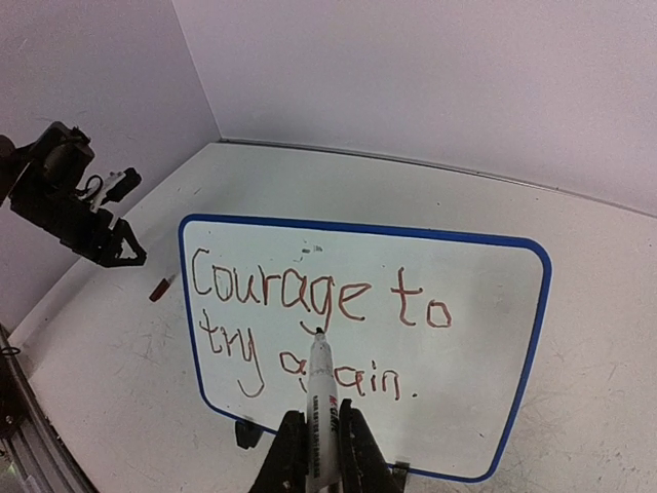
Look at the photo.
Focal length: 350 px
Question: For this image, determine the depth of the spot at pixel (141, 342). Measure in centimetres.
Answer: 45.6 centimetres

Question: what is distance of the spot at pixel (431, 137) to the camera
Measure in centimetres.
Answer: 61.5 centimetres

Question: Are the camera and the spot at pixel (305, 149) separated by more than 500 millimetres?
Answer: Yes

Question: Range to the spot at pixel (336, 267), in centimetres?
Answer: 24.6 centimetres

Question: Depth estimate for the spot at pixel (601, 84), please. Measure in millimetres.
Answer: 374 millimetres

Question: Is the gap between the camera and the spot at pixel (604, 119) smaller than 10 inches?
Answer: No

